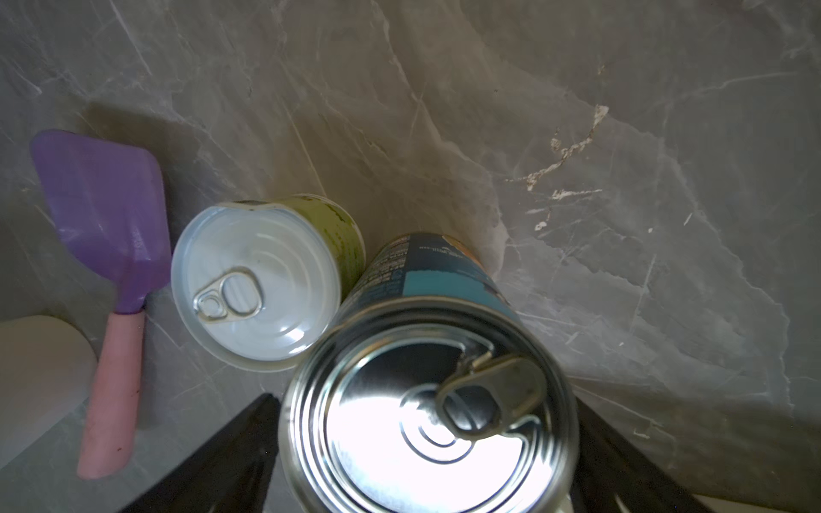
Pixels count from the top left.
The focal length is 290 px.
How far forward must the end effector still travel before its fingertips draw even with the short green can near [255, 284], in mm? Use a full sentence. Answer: The remaining forward travel before the fingers are even with the short green can near [255, 284] is 46 millimeters.
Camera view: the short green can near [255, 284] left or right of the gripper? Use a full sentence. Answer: To reach the short green can near [255, 284], the hand has to go left.
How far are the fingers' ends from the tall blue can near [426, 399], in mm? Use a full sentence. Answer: Right now, the tall blue can near [426, 399] is 16 millimeters from the gripper tips.
